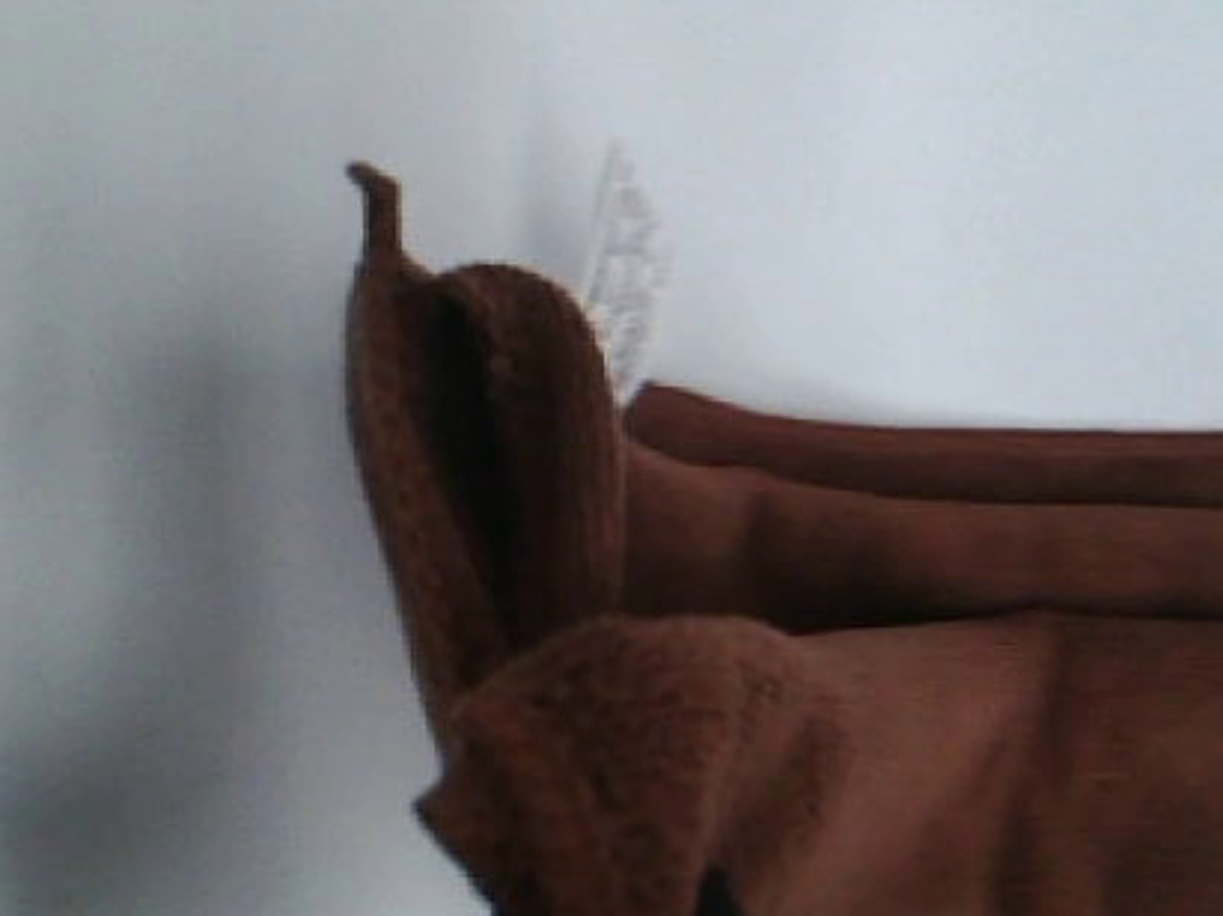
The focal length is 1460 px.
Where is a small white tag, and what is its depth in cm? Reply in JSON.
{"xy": [629, 242], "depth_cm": 24.2}
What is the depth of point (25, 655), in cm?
21.6
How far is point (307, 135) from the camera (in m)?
0.23
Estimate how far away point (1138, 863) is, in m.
0.26
